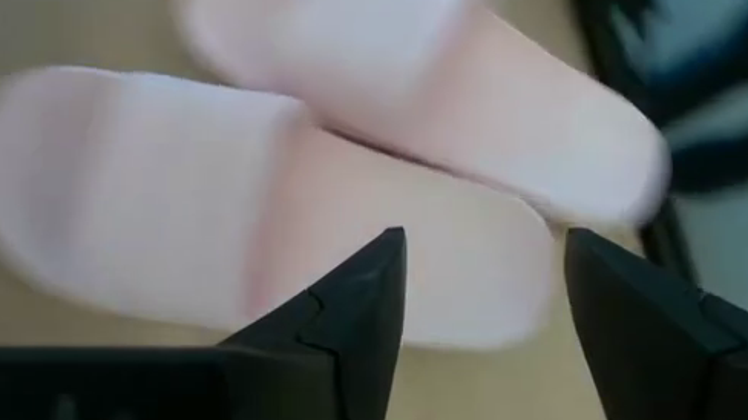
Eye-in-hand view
If a hook dragged the pink slide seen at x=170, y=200 horizontally until it reached the nearer side edge of the picture, would it move right or left? Answer: left
If you push the pink slide toward the centre of the photo, on which side of it are you, left or right? Answer: left
